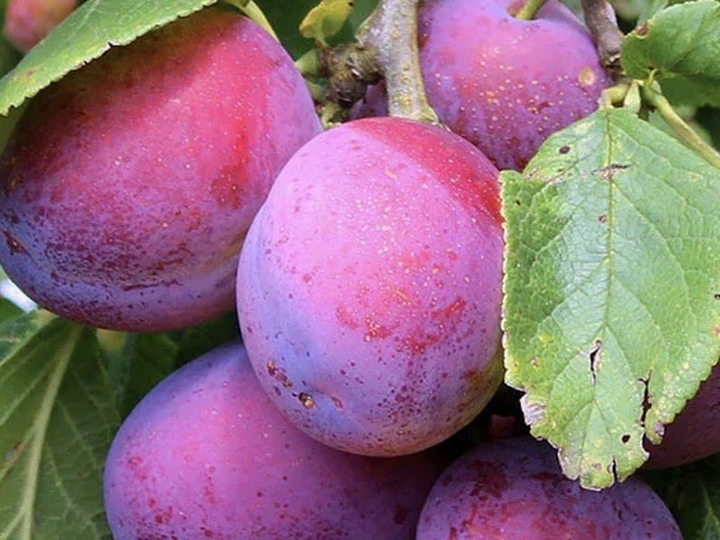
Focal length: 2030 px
(1) How much distance separates the camera from the green leaf located at [616, 287]?
Solution: 0.305 m.
(2) Depth-wise, pixel [408, 19] or the red-blushed plum located at [377, 287]: which comes first?
Solution: The red-blushed plum located at [377, 287].
(3) I want to know how far pixel [175, 345] is from the camera.
Solution: 0.374 m.
(4) How far off is pixel [399, 140] from whoever took this picture?
Solution: 0.312 m.
(5) Depth to pixel [562, 377], please.
Solution: 0.299 m.
(6) Please estimate how far the green leaf located at [616, 287] lies from pixel [175, 345].
Solution: 0.102 m.
